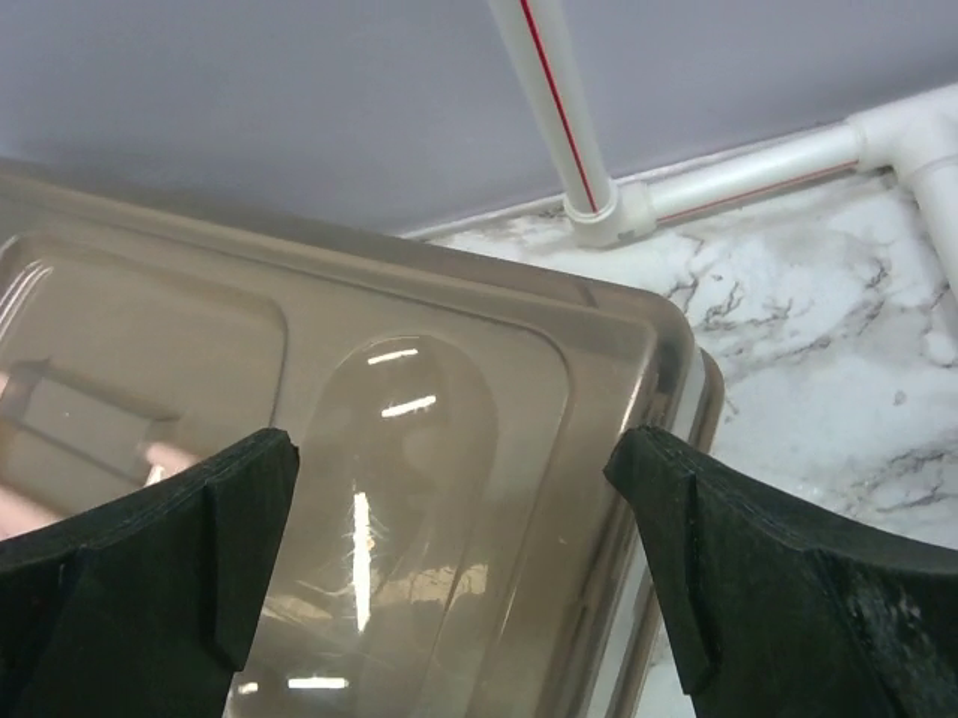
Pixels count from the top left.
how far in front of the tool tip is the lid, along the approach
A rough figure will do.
2 centimeters
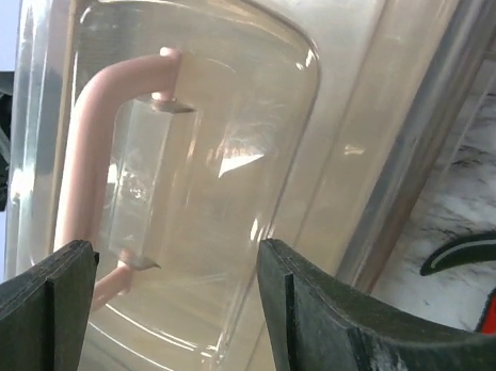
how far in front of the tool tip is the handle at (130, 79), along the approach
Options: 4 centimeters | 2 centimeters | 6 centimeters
6 centimeters
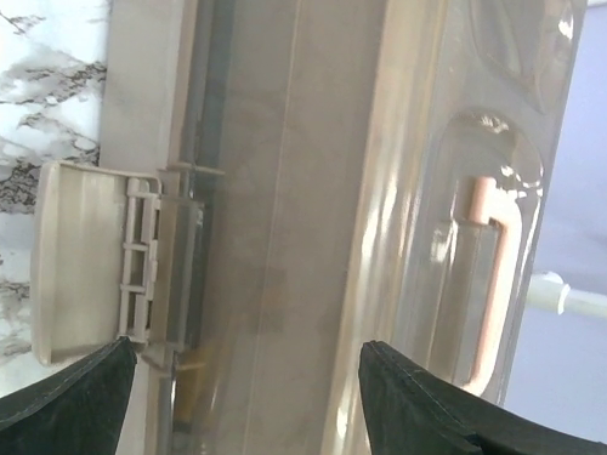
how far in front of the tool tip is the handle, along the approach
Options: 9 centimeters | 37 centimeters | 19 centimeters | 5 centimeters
9 centimeters
